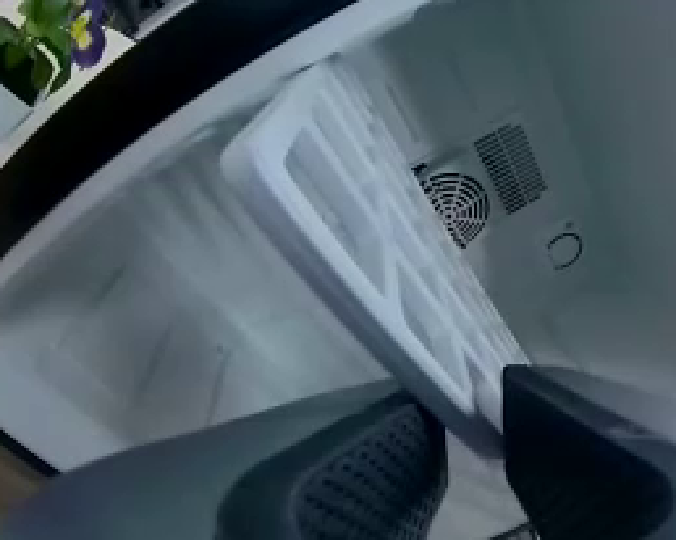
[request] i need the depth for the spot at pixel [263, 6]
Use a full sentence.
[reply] The spot at pixel [263, 6] appears at a camera distance of 0.091 metres.
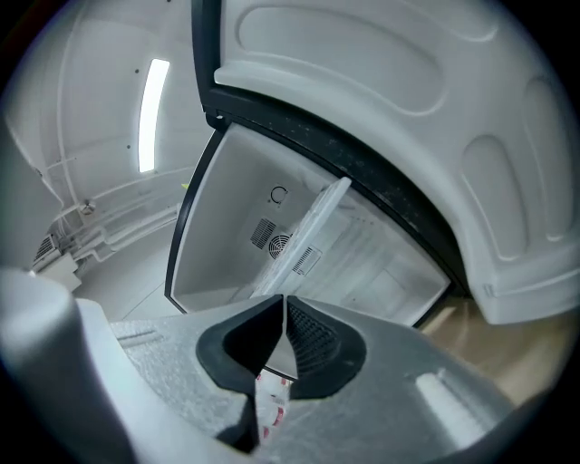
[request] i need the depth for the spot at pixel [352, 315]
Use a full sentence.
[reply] The spot at pixel [352, 315] appears at a camera distance of 0.069 metres.
